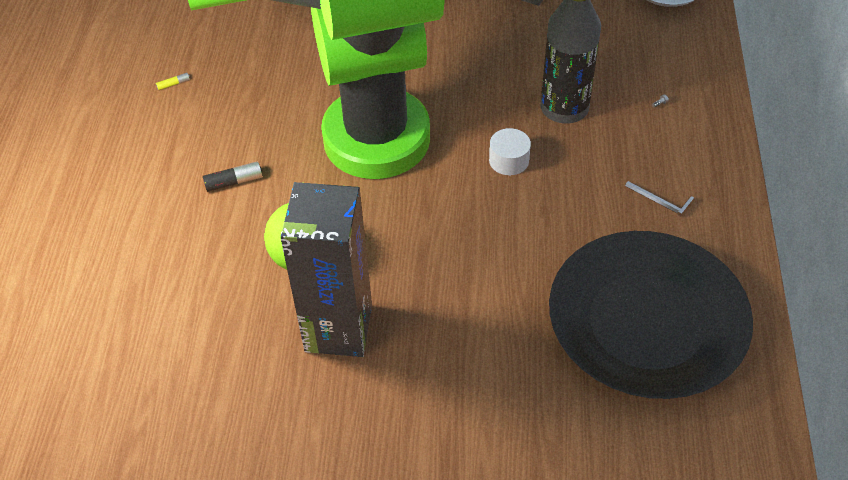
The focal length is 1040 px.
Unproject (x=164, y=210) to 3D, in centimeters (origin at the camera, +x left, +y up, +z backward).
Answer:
(31.4, 3.6, -126.4)

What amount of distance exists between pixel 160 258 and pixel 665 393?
59.1cm

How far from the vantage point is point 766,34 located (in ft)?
6.265

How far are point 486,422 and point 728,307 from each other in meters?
0.299

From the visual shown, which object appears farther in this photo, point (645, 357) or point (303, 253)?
point (645, 357)

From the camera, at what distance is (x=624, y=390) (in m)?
1.072

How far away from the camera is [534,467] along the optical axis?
1.048m

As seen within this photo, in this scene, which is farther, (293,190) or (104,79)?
(104,79)

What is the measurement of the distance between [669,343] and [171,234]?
0.589m

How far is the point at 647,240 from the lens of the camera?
1.195m

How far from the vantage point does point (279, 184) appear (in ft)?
4.218

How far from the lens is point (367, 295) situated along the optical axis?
1126 millimetres

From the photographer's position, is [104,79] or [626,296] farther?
[104,79]

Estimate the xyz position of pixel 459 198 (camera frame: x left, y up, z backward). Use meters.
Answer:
(-0.043, 0.050, -1.266)

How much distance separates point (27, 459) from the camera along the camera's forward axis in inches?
41.94

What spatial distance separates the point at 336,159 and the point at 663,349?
1.490 ft

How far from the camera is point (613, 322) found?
3.765 feet
